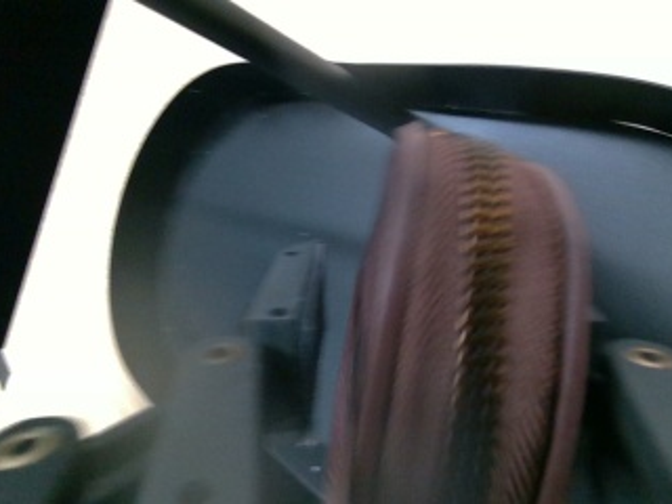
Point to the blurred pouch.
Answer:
(477, 316)

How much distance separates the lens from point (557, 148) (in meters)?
0.128

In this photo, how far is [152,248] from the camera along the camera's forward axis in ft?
0.883

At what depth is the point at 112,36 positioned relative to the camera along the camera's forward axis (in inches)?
15.24

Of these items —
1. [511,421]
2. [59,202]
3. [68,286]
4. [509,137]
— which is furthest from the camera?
[59,202]

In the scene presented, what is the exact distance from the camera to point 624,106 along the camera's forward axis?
112 mm

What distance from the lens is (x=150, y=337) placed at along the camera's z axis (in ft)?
0.810

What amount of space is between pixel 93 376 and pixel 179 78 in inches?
7.86

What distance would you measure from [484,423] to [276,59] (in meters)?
0.105

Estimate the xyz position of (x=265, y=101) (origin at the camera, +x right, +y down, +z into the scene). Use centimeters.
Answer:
(-3.4, -7.4, 22.8)

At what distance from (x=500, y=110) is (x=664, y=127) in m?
0.046

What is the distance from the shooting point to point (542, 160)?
131 mm

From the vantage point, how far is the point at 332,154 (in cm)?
19.0

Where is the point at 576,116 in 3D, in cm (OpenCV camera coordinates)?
(6.8, -3.8, 12.4)

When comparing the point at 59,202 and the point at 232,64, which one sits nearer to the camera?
the point at 232,64

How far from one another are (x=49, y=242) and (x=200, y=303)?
243mm

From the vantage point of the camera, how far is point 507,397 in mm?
68

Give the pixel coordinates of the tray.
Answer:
(656,106)

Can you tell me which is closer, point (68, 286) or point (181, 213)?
point (181, 213)
